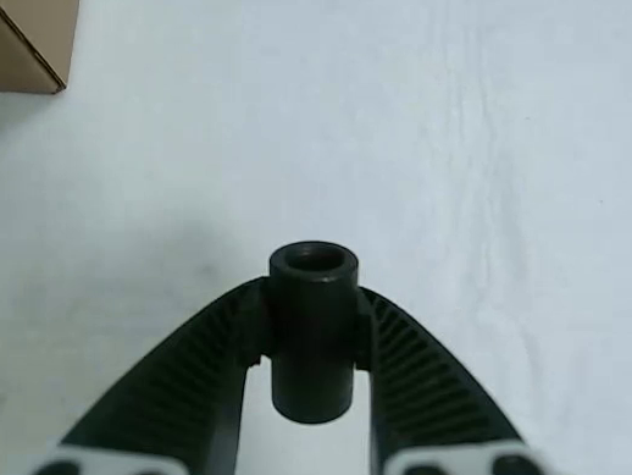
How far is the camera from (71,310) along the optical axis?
18.1 cm

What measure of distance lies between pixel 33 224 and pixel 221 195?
63 millimetres

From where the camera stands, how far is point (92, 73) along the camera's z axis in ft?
0.672

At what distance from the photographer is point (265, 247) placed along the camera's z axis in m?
0.187

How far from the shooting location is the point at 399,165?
194 mm

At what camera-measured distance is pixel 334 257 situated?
13.5 cm

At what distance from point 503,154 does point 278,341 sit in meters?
0.114

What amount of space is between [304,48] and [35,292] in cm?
12.7

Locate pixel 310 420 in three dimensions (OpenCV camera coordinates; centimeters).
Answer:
(-0.1, 4.4, 13.4)

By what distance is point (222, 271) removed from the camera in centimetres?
18.5

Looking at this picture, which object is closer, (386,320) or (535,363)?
(386,320)

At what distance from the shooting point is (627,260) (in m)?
0.184

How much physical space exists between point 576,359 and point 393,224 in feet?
0.238

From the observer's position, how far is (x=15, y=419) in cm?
17.2

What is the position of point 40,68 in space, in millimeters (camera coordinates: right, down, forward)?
(-93, -57, 187)

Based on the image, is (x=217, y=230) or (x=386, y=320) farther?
(x=217, y=230)

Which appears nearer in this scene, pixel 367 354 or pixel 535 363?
pixel 367 354

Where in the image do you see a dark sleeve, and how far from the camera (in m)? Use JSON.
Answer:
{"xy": [315, 336], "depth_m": 0.124}
